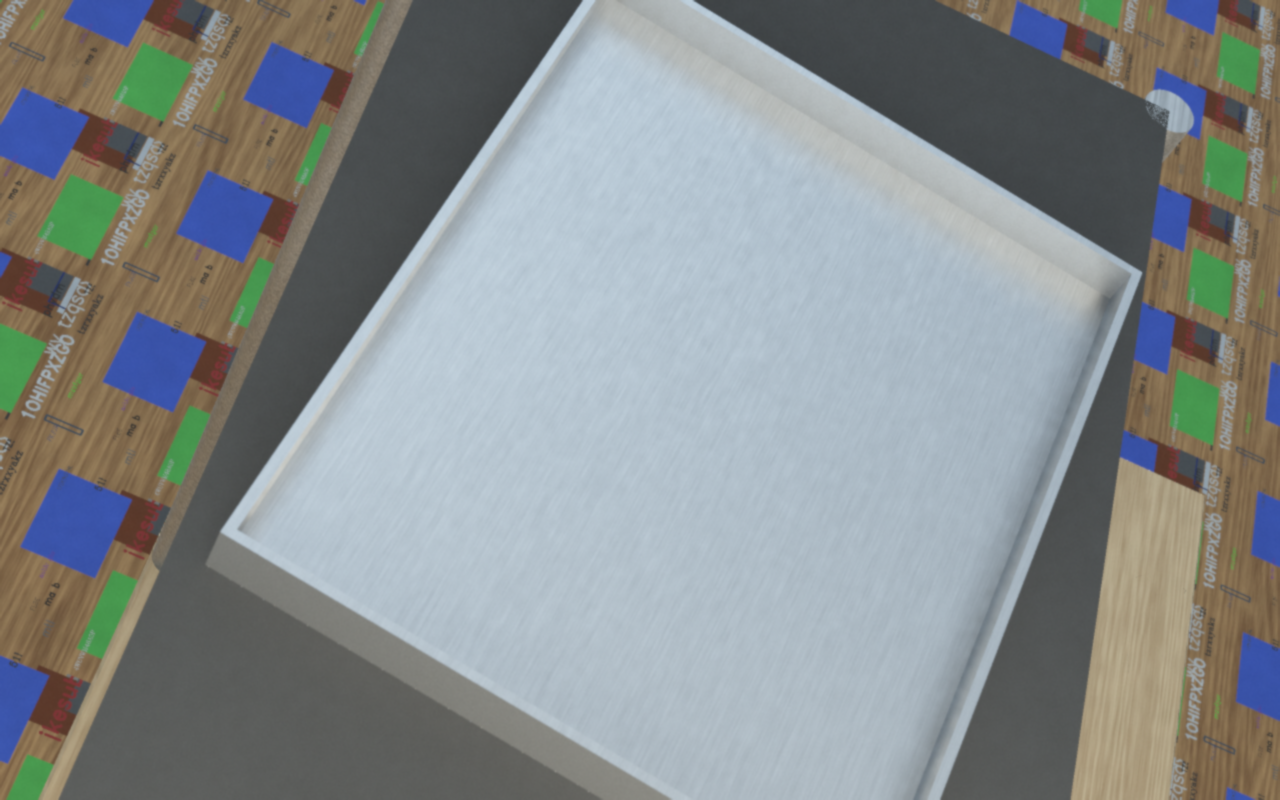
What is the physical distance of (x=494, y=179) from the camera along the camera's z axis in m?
0.86

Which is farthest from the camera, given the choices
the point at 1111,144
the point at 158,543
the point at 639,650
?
the point at 158,543

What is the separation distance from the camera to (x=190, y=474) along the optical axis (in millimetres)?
1339

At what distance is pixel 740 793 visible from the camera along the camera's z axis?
29.82 inches

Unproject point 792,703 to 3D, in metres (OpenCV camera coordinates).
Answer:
(0.047, 0.093, 0.782)

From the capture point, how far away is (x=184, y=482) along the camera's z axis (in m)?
1.35

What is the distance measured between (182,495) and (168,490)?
1044 mm

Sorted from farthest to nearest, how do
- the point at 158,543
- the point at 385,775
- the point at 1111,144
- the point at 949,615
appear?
the point at 158,543, the point at 1111,144, the point at 949,615, the point at 385,775

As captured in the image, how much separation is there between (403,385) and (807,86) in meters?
0.21

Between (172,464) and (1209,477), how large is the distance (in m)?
1.19

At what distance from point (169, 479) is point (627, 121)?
1.56 m

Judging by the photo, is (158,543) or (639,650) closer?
(639,650)

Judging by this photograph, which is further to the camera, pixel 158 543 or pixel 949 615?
pixel 158 543

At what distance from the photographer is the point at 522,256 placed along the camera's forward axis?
2.763 ft

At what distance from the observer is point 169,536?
1.38 meters

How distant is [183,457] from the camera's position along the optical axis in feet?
7.89

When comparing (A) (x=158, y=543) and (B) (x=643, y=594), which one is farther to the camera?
(A) (x=158, y=543)

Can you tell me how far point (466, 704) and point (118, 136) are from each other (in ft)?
6.39

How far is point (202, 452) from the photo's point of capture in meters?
1.32

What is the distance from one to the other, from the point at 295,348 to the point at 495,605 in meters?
0.10

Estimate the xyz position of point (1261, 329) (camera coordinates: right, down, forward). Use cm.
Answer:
(74.5, -8.5, 305.4)

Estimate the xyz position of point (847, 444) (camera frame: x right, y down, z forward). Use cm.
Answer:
(6.9, 1.5, 84.8)

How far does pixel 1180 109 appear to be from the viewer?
101.3 cm
